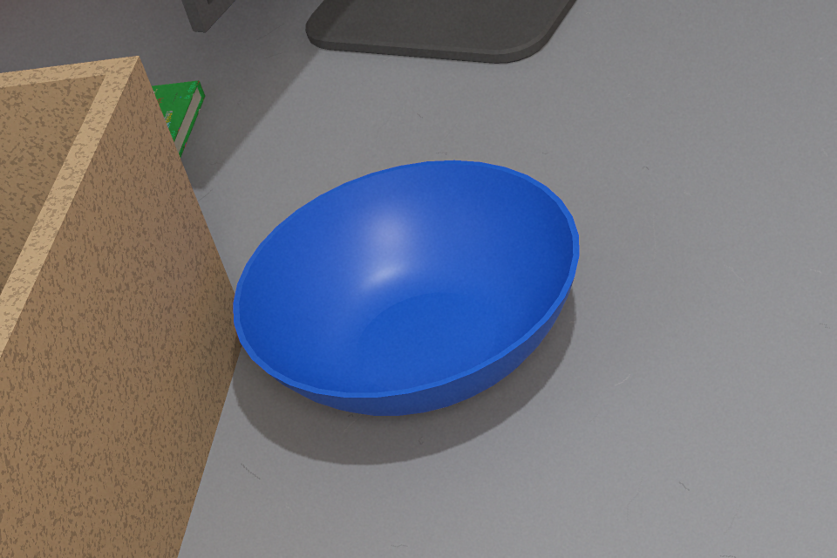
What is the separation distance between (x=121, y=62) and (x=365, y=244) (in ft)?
0.549

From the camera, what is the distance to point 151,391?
2.343 ft

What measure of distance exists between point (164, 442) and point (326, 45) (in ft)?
1.244

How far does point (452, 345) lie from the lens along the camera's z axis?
786 mm

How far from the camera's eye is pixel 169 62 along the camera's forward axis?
3.492ft

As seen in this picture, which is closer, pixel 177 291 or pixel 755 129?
pixel 177 291

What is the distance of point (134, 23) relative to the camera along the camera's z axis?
43.90 inches

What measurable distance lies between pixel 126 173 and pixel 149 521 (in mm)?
153

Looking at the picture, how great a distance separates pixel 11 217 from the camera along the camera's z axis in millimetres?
792

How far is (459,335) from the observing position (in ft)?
2.593

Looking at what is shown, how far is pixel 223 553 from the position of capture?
2.370ft

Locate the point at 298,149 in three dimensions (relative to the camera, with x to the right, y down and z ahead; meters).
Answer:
(-0.071, -0.077, 0.952)

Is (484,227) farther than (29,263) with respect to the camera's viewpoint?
Yes

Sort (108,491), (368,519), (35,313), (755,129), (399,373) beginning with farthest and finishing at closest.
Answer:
(755,129), (399,373), (368,519), (108,491), (35,313)

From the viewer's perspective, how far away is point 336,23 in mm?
1033

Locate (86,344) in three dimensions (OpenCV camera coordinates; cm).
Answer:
(-13.5, 2.7, 65.6)

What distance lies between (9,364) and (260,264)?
8.69 inches
